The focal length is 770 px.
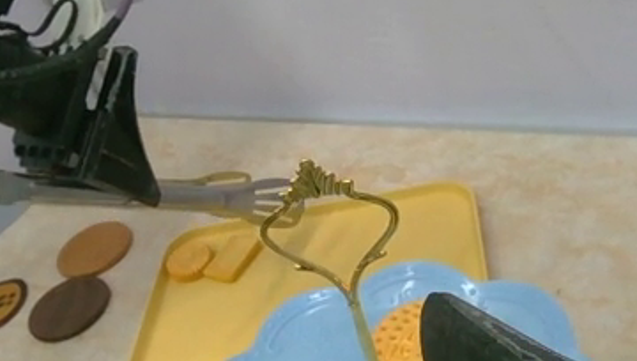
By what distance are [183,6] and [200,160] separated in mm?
194

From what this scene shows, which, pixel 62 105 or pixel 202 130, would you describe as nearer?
pixel 62 105

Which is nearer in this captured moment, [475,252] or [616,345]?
[616,345]

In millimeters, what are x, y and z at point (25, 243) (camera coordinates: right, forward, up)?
(-356, 890, -76)

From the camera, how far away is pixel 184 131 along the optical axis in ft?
3.281

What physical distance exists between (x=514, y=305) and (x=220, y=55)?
0.710 metres

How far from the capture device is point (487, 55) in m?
0.794

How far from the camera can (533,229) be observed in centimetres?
67.4

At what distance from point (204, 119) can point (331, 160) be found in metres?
0.240

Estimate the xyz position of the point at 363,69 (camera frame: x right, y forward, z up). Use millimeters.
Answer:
(47, 874, 123)

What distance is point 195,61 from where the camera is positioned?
3.248 ft

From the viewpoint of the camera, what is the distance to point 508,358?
0.114m

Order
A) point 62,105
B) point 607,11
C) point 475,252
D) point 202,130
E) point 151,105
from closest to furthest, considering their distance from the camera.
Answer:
point 62,105 → point 475,252 → point 607,11 → point 202,130 → point 151,105

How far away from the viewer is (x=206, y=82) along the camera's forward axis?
1004 mm

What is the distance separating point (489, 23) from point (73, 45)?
0.420 m

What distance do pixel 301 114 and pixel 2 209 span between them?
1.379 feet

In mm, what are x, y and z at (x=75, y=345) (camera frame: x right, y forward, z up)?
(-235, 709, -159)

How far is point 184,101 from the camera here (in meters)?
1.046

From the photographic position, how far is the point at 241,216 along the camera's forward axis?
2.235 ft

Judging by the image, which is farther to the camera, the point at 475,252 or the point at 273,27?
the point at 273,27

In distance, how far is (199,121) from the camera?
3.323ft

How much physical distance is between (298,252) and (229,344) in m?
0.120

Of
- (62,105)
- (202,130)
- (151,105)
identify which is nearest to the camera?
(62,105)
